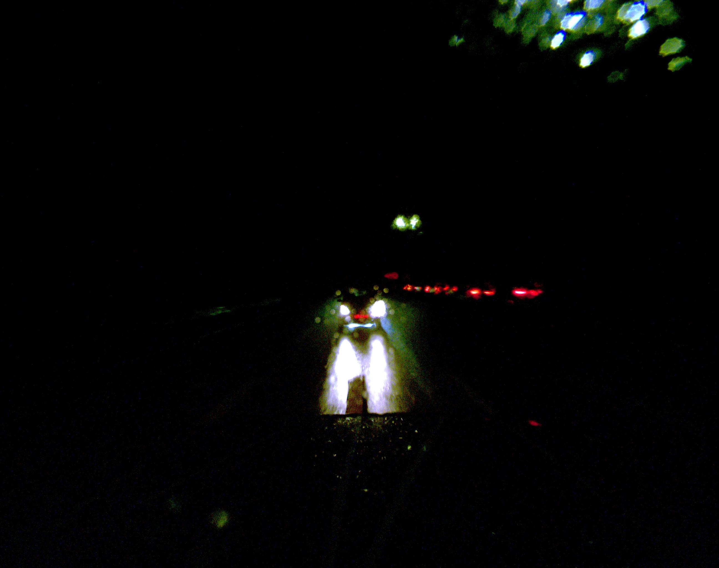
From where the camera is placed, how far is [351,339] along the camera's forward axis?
8.77m

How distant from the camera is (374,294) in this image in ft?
36.8

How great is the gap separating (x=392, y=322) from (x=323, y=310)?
7.37 metres

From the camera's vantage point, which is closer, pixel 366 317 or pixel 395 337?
pixel 395 337

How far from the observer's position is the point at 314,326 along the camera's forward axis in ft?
35.3

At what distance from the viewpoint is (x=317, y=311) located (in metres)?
16.6

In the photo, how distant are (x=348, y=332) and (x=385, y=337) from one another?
1.44 m

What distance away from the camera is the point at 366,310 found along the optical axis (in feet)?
30.6

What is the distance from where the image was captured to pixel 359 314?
30.5 ft

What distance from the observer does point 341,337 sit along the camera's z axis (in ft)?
26.5

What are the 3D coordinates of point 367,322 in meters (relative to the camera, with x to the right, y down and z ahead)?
(0.22, 1.25, 8.98)

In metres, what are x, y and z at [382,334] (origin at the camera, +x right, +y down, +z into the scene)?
(0.73, 1.59, 8.45)

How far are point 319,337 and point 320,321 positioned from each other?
3920 millimetres

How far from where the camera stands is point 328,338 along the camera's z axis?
26.2 ft

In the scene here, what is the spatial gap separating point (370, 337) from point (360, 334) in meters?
1.24

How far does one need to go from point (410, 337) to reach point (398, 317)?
453cm

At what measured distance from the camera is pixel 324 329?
9.66 m

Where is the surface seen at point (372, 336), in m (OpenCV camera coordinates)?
(0.41, 1.71, 8.66)

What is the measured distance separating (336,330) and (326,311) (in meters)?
7.46
